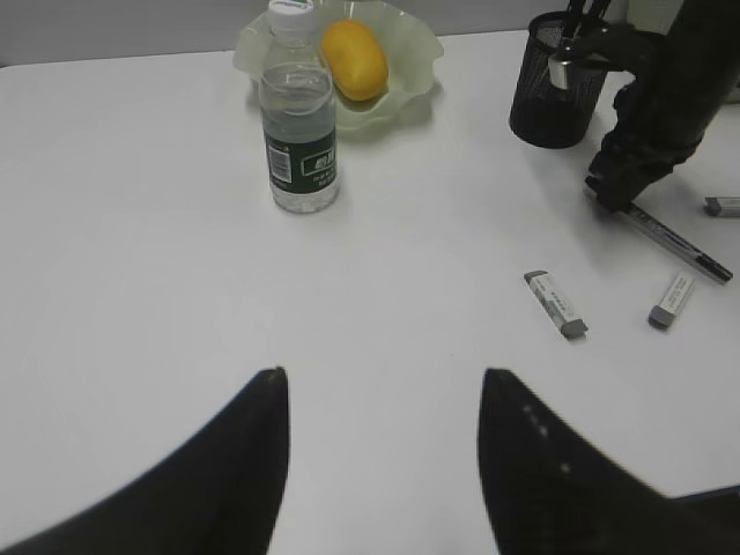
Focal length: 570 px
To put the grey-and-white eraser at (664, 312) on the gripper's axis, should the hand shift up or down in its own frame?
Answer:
down
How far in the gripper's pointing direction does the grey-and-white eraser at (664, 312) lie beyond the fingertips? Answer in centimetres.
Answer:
27.6 centimetres
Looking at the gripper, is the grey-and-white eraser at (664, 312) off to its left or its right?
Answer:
right
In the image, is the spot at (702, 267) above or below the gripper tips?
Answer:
above
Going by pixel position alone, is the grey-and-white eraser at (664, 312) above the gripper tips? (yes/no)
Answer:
yes
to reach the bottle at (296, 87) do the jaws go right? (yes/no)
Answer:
no
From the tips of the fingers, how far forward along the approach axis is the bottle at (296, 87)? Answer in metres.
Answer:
0.323 metres
